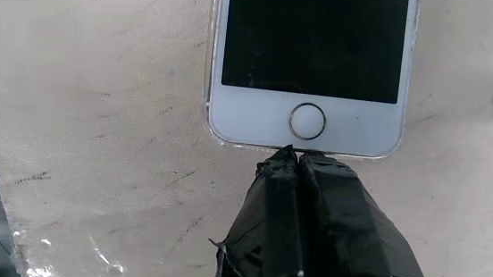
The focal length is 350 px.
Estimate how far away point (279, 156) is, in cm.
8.8
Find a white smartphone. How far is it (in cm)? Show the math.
Position in the image: (276, 56)
Edges: (213, 21), (414, 41)
Span in pixels = √((414 − 213)² + (41 − 21)²) = 202 px
Actual span ≈ 6.0 cm
Distance = focal length × actual span ÷ span in pixels = 350 × 6.0 ÷ 202 = 10.4 cm
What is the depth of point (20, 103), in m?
0.115
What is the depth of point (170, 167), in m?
0.119
